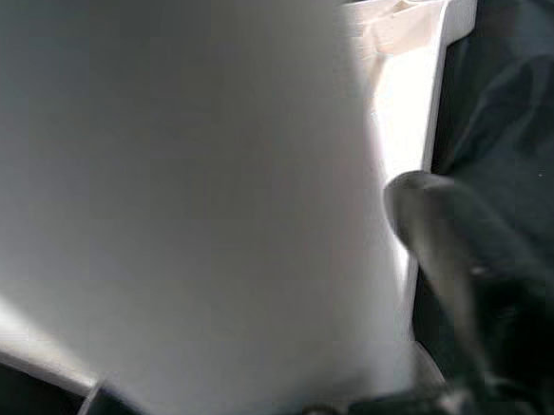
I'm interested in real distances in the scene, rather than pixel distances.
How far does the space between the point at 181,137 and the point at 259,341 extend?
0.116 ft

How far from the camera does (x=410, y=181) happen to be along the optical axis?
8.0cm

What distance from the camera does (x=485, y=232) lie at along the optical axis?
0.07 m

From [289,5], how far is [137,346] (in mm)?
71

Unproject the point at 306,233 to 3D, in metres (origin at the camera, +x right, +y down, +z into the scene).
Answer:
(0.005, 0.004, 0.064)

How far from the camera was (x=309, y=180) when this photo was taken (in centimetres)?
6.8

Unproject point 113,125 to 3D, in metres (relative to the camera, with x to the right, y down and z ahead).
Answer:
(-0.021, -0.011, 0.049)

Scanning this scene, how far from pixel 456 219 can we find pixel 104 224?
0.06 metres

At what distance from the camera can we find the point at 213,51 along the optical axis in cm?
4.9

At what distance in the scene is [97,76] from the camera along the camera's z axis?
46 millimetres

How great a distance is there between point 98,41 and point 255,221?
32 mm

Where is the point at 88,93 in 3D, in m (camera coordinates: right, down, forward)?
(-0.023, -0.014, 0.047)

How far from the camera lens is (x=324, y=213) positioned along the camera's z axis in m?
0.07

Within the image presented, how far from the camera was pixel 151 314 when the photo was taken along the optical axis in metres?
0.06

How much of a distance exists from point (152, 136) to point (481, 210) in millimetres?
58

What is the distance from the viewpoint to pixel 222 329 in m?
0.06

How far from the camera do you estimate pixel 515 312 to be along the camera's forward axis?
57 millimetres

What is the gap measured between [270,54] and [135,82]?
25 millimetres
